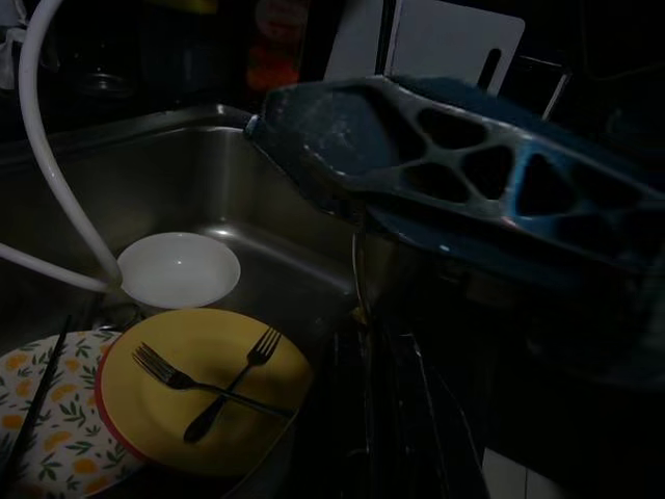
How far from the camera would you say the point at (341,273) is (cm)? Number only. 61.8
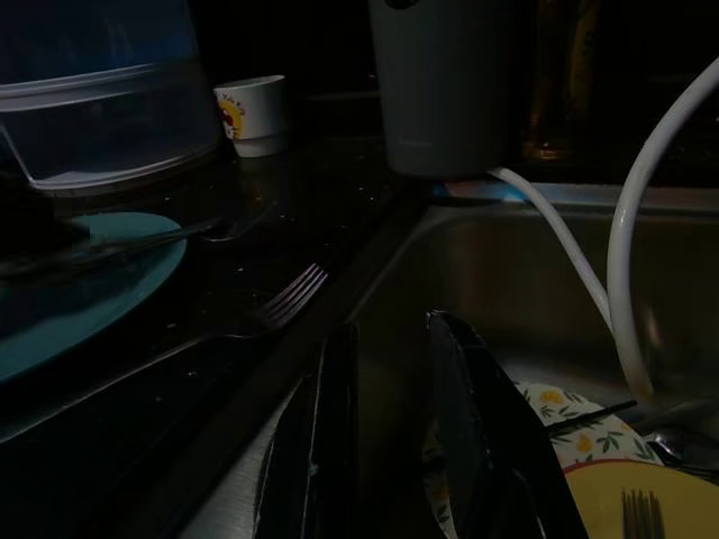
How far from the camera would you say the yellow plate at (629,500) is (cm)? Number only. 30.2
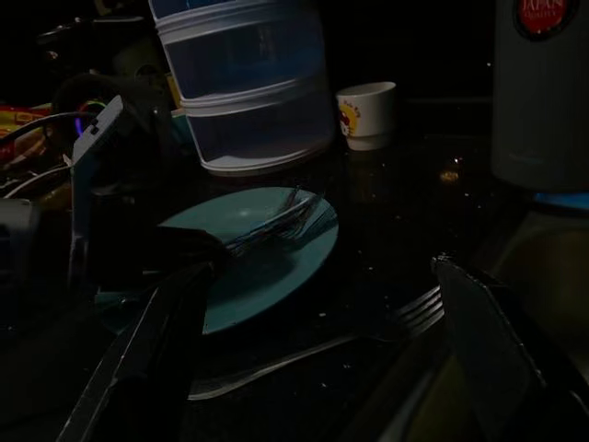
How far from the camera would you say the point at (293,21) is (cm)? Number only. 49.0
